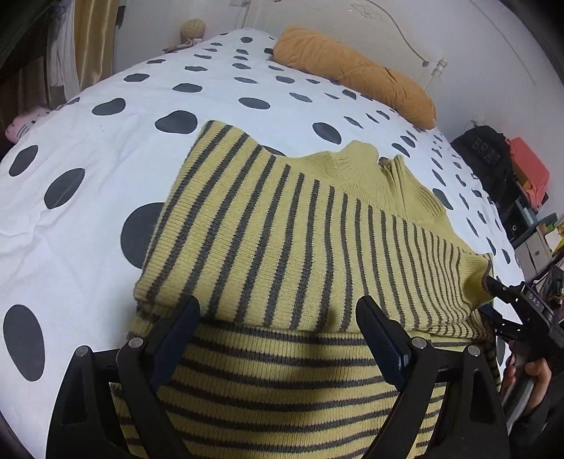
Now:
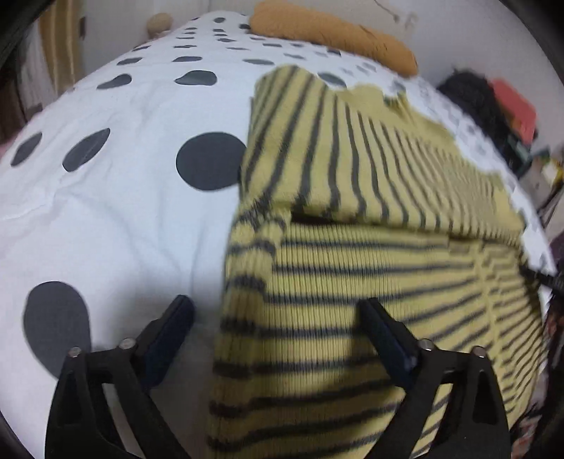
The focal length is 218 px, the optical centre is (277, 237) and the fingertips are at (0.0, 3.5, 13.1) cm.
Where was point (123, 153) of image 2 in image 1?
[84, 205]
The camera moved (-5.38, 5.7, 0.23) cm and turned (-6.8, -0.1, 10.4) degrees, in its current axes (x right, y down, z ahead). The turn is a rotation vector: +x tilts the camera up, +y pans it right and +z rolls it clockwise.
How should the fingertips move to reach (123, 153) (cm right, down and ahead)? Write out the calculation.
In image 1: (84, 205)
Lens distortion: too large to triangulate
Depth: about 13.9 cm
Right of the camera: about -13.1 cm
Down from the camera: about -7.1 cm
Offset = (right, down, depth) - fingertips = (-13.1, -7.1, 13.9) - (0.0, 3.5, 13.1) = (-13.1, -10.6, 0.8) cm
Between the fingers? no
